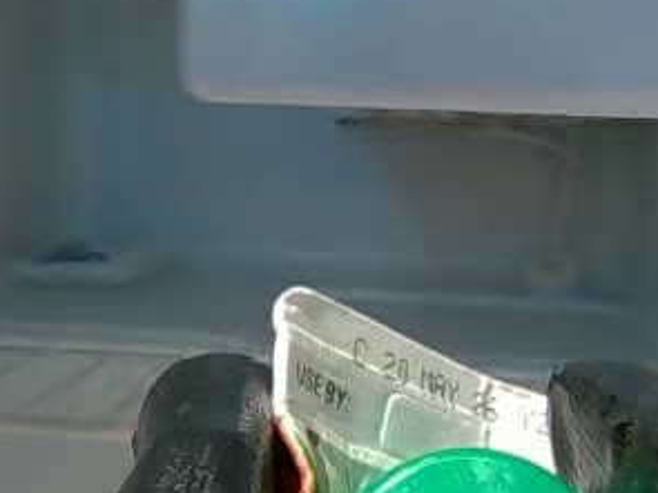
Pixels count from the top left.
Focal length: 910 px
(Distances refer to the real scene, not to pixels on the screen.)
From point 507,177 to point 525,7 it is 0.220 m.
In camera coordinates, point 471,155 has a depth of 0.445 m.
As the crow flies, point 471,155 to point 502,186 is 0.022 m.
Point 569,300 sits 0.437 m from the camera.
